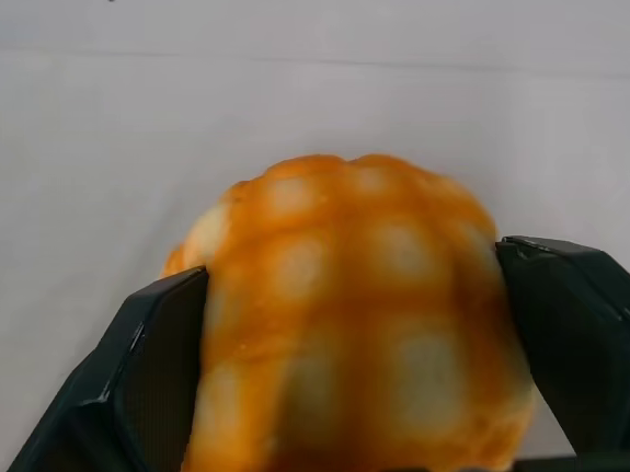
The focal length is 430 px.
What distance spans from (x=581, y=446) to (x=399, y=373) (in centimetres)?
3.1

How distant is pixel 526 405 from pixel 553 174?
0.083 meters

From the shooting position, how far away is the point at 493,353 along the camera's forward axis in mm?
79

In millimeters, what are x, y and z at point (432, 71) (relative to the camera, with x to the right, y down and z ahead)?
(46, -64, 167)

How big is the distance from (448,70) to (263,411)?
0.148 metres

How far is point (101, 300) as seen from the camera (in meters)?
0.119

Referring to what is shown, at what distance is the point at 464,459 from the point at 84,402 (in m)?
0.059

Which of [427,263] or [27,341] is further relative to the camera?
[27,341]

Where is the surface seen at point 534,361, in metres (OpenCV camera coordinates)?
(0.041, 0.023, 0.080)

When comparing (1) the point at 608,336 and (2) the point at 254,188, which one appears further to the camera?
(2) the point at 254,188

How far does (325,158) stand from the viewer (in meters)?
0.102

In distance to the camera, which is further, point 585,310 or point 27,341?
point 27,341

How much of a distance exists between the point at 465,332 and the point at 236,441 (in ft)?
0.143

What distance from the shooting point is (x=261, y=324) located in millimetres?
77

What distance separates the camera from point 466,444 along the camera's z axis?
0.235ft

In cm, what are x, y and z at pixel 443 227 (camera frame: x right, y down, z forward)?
(2.5, -0.2, 8.6)

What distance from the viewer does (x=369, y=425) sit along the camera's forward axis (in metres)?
0.068

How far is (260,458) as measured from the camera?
2.71 inches

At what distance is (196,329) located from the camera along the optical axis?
8.6 cm

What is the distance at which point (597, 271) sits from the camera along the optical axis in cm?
6.8
